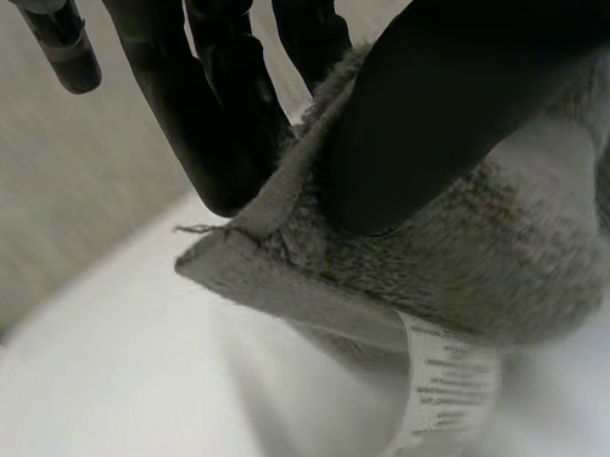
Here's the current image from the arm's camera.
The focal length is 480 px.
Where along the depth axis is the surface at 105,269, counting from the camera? approximately 65.3 cm
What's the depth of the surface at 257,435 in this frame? approximately 28.2 cm
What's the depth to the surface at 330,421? approximately 26.4 cm
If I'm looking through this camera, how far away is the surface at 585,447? approximately 19.6 cm
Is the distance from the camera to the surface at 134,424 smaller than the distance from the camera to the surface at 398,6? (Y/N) Y
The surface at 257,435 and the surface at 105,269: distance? approximately 45.3 cm
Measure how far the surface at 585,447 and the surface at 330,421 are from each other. approximately 12.1 cm
